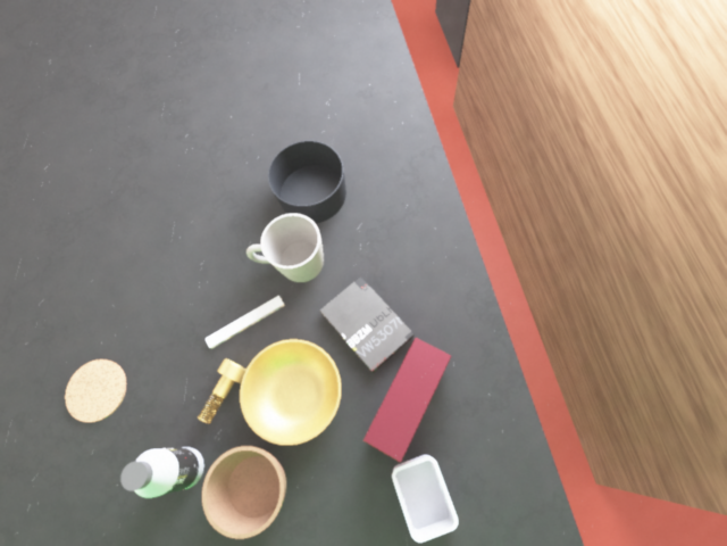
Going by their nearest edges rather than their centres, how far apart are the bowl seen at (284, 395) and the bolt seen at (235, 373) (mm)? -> 11 millimetres
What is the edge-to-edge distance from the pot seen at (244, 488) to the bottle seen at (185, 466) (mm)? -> 28 millimetres
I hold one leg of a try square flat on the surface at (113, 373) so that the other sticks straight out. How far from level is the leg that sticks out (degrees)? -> 89°
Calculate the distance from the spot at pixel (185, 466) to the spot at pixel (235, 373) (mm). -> 128 millimetres
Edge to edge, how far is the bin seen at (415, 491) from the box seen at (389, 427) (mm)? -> 6 millimetres
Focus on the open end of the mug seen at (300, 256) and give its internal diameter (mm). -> 80 millimetres
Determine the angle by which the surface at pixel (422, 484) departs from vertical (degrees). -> 90°
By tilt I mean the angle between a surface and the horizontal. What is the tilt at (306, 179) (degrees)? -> 0°
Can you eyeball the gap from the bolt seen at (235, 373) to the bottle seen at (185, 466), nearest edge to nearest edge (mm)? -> 40 millimetres
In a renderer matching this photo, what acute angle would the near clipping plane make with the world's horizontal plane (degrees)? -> 21°
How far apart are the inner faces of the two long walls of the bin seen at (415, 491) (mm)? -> 50 millimetres
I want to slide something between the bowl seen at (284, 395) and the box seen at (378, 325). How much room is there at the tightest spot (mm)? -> 37 millimetres
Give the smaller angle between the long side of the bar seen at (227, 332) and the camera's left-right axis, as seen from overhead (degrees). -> 31°
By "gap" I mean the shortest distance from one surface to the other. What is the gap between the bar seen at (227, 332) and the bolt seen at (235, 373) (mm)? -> 34 millimetres
